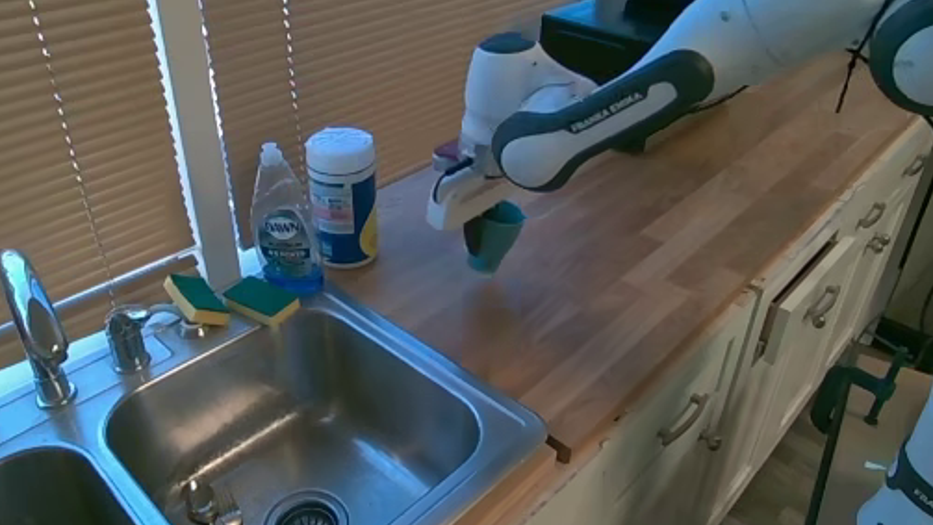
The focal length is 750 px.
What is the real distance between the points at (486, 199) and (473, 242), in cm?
8.9
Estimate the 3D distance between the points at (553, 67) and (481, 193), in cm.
20.7
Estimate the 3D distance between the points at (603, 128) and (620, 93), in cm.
4.2
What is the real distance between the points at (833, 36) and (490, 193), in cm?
46.6
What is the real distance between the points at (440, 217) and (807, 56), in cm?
46.3
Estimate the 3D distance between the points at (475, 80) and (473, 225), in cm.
24.0
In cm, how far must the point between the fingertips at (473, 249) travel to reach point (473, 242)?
3.0
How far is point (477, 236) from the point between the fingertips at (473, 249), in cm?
4.2
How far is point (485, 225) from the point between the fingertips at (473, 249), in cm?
5.5
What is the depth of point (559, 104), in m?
0.862
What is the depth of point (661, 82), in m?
0.746
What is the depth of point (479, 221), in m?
1.077
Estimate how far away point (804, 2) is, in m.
0.677
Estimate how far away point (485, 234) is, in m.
1.110
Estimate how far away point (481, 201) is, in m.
1.035
